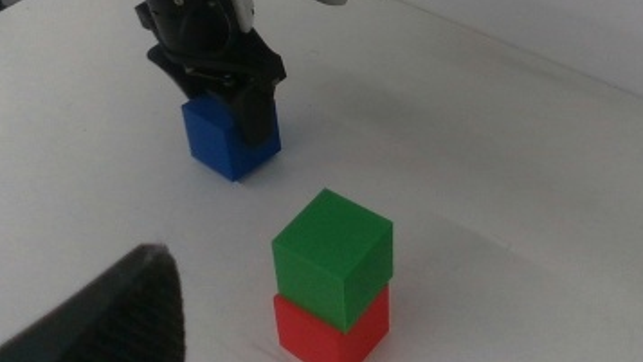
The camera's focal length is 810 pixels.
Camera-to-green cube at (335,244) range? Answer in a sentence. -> Along the camera's viewing axis, the green cube at (335,244) is 17.7 inches out.
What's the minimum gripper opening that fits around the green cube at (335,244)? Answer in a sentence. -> To fit around the green cube at (335,244), the fingers should spread 2.7 inches.
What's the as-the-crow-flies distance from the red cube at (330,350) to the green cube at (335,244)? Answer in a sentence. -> A straight line from the red cube at (330,350) to the green cube at (335,244) would be 3.0 inches long.
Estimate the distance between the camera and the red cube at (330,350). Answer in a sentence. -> Seen from the camera, the red cube at (330,350) lies at a depth of 19.0 inches.
